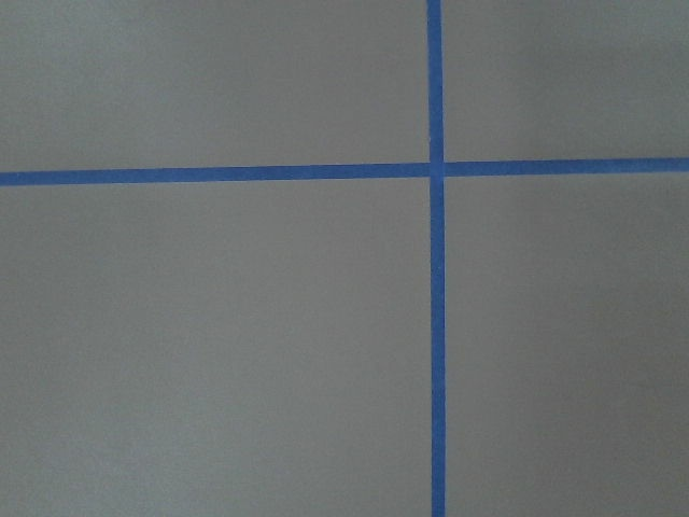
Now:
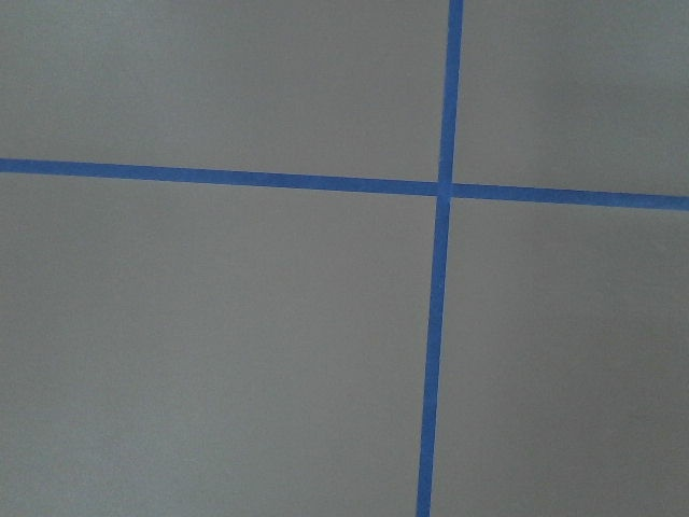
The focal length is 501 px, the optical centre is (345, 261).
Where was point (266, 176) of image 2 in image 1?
[255, 169]
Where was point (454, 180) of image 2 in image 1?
[446, 159]
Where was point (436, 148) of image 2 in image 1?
[425, 128]
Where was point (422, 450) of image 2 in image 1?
[433, 434]
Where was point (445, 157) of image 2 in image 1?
[434, 137]
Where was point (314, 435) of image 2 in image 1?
[324, 427]
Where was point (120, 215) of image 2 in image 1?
[111, 221]
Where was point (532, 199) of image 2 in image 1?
[526, 173]
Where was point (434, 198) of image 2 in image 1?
[427, 179]
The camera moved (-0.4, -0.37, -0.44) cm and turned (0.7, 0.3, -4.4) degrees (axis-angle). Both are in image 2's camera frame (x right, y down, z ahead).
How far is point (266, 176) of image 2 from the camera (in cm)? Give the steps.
In image 1: (255, 169)
Lens distortion: small
Without the rotation = (255, 169) rotated by (-0.7, -0.3, 4.4) degrees = (260, 169)
Disparity in y = 169 - 176 = -7 px, too small to triangulate
Depth by eye: about 35.4 cm
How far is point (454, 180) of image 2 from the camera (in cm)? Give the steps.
In image 1: (446, 159)
Lens distortion: small
Without the rotation = (446, 159) rotated by (-0.7, -0.3, 4.4) degrees = (450, 173)
Disparity in y = 173 - 180 = -7 px, too small to triangulate
Depth by eye: about 35.0 cm
